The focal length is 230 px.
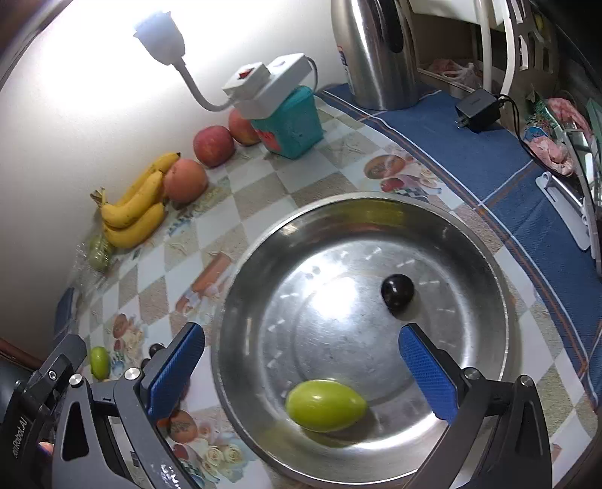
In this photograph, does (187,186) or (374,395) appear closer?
(374,395)

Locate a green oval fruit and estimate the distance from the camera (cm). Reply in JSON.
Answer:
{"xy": [326, 405], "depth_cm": 12.3}

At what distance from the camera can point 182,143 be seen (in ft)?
1.23

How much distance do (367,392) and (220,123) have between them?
1.565 ft

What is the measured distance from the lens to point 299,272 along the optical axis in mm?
212

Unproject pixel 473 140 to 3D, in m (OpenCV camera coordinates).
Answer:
(0.238, -0.162, 0.217)

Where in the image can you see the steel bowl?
(500, 286)

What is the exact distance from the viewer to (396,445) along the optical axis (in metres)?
0.11

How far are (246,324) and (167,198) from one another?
1.004ft

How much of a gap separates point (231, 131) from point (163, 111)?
0.523 feet

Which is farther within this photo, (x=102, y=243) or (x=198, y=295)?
(x=102, y=243)

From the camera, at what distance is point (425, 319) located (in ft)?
0.51

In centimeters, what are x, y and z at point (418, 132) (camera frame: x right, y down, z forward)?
(16.2, -17.3, 25.1)

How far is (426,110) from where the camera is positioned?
271mm

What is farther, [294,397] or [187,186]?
[187,186]

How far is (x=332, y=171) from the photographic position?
262 mm

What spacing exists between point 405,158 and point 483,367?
0.23 metres

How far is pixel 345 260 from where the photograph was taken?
20.3 centimetres

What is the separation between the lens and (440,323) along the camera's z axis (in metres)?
0.15

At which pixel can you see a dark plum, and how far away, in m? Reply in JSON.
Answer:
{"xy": [397, 292], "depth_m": 0.155}
